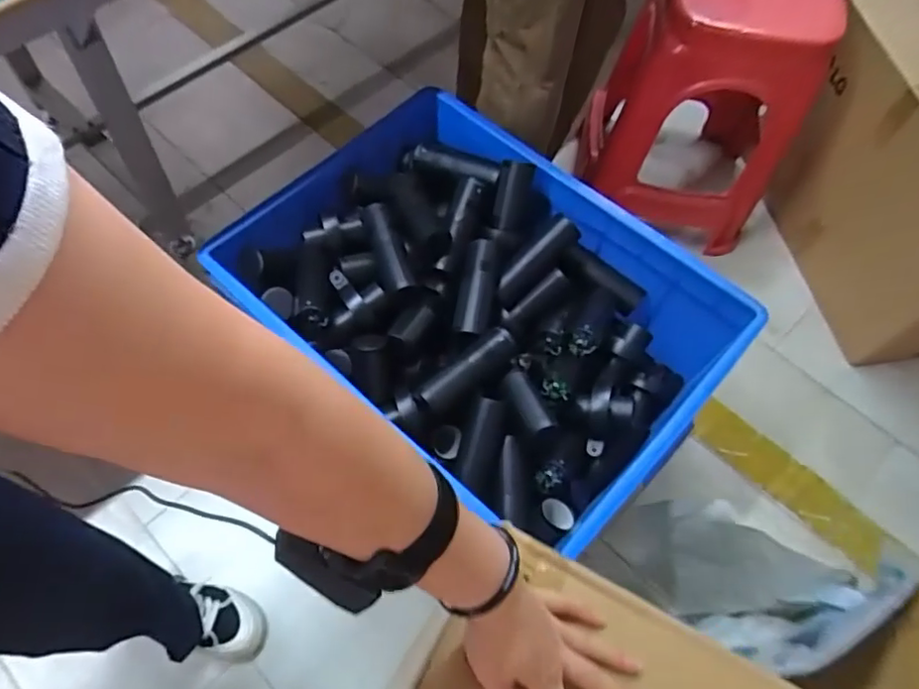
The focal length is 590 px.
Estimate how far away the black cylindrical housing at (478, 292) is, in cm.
92.2
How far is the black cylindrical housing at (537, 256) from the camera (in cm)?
97.8
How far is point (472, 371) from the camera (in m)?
0.839
